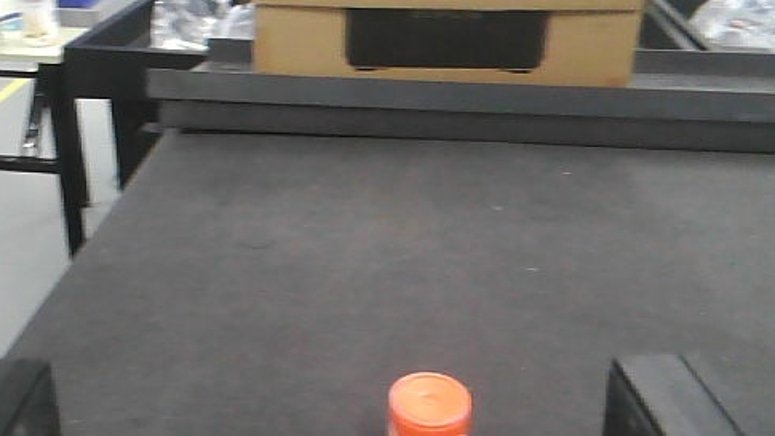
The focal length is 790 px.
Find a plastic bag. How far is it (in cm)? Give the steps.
Position in the image: (187, 7)
Edge pixels: (152, 12), (219, 19)
Span in the image = sqrt((219 - 152)^2 + (19 - 12)^2) = 67 px
Actual span: about 12.3 cm
Distance from the camera = focal length * actual span / span in the image = 790 * 12.3 / 67 = 145.0 cm
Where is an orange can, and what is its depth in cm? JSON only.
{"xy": [429, 404], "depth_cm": 45.4}
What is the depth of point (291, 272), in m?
0.718
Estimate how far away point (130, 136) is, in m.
1.491
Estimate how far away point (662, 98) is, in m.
0.923
